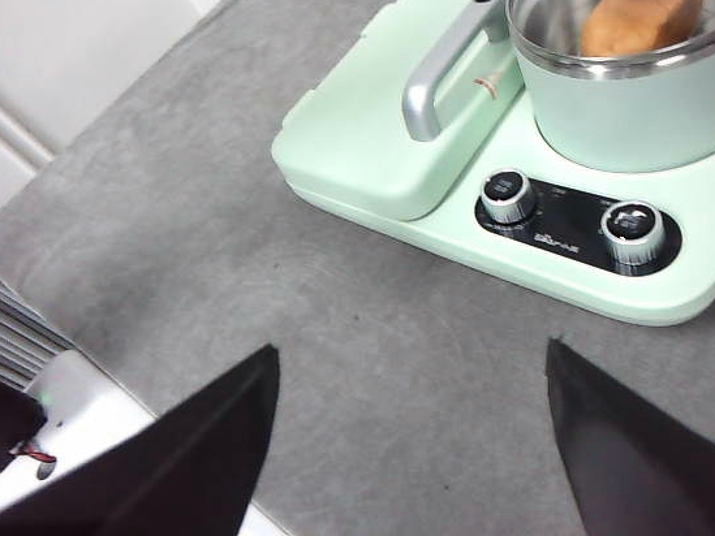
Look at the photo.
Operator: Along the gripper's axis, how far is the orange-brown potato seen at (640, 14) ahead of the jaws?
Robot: 10.4in
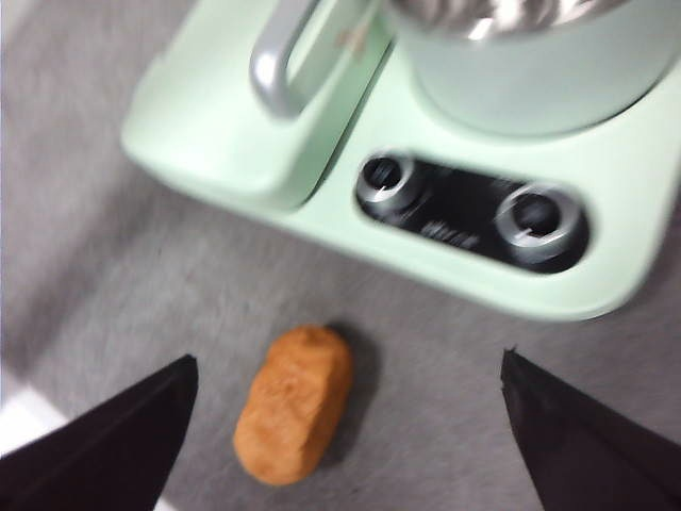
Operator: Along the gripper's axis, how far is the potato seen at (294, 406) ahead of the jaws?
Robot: 4.7in
